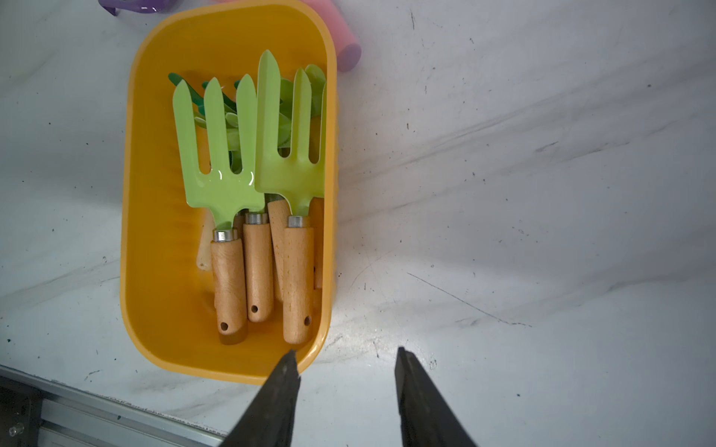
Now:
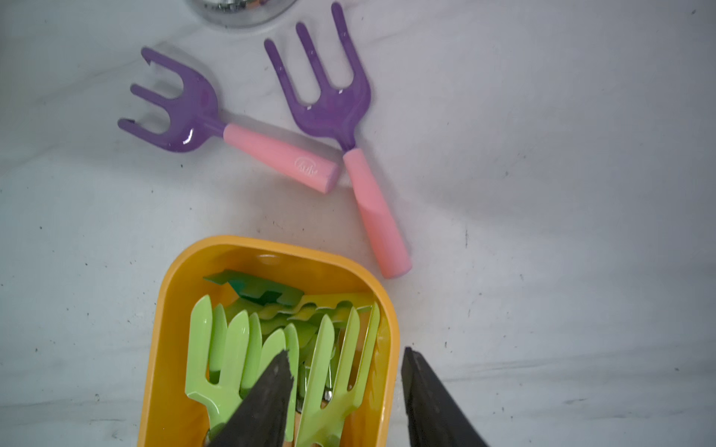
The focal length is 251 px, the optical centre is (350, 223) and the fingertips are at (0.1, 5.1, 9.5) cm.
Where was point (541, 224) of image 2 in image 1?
out of view
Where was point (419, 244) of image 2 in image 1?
[369, 37]
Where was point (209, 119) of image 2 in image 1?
out of view
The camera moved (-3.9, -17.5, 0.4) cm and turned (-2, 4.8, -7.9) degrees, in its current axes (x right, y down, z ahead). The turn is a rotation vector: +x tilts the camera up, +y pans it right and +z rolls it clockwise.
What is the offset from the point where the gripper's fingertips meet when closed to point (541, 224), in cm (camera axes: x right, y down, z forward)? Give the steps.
Same point in image 1: out of view, so can't triangulate
Depth by eye ≈ 20.5 cm
Right of the camera = (x - centre x) × depth / focal length = (541 - 350) × 20.5 / 251 = 15.6 cm
Down from the camera = (y - centre y) × depth / focal length = (224 - 223) × 20.5 / 251 = 0.1 cm
Offset = (right, down, depth) - fingertips = (15.6, 0.1, 20.5) - (0.1, 5.1, 9.5) = (15.5, -5.0, 11.0) cm
Is that point where the fingertips would close? no
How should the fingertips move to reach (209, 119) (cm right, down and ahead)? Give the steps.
Same point in image 1: out of view, so can't triangulate
Depth by eye ≈ 21.7 cm
Right of the camera ≈ -12.1 cm
Down from the camera ≈ -8.4 cm
Offset = (right, down, depth) - fingertips = (-12.1, -8.4, 21.7) - (0.1, 5.1, 9.5) = (-12.2, -13.5, 12.2) cm
Is that point where the fingertips would close? no
